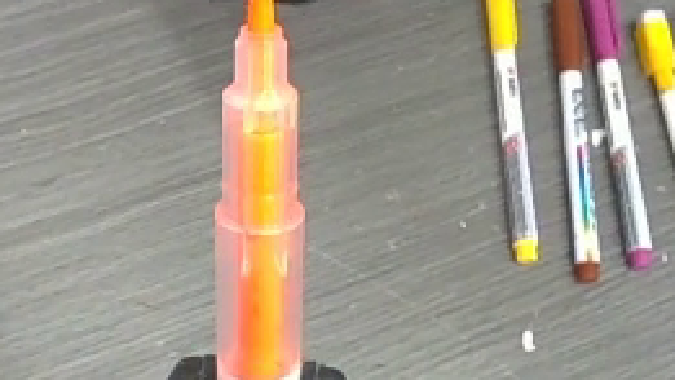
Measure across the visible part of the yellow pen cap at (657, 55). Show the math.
True span ≈ 3.8 cm
Opposite edges: (647, 11), (665, 89)
Apparent span = sqrt((665 - 647)^2 + (89 - 11)^2) = 80 px
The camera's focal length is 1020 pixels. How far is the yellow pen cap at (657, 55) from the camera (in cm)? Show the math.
Depth = focal length * true span / apparent span = 1020 * 3.8 / 80 = 48.5 cm
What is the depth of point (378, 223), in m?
0.438
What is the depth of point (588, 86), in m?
0.474
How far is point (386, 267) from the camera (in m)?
0.433
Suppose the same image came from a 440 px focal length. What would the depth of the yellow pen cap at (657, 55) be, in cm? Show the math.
Depth = focal length * true span / apparent span = 440 * 3.8 / 80 = 20.9 cm
